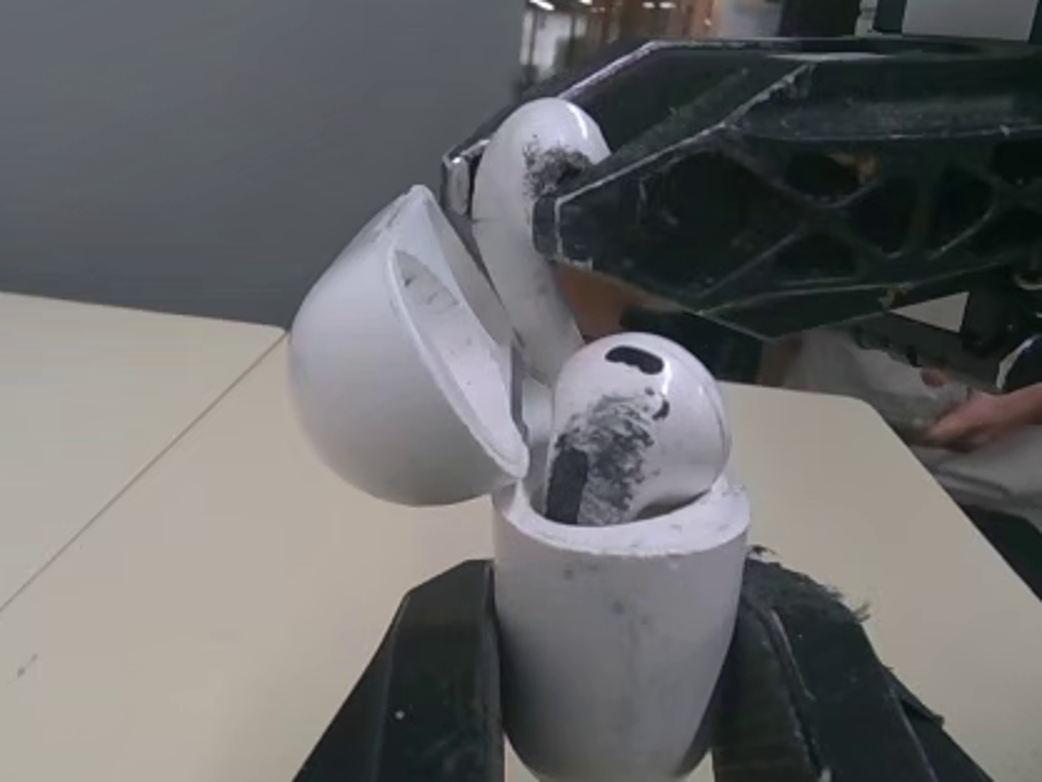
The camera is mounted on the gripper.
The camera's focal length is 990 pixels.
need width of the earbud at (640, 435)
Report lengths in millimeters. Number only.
14
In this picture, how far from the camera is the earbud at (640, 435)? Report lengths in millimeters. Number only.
73
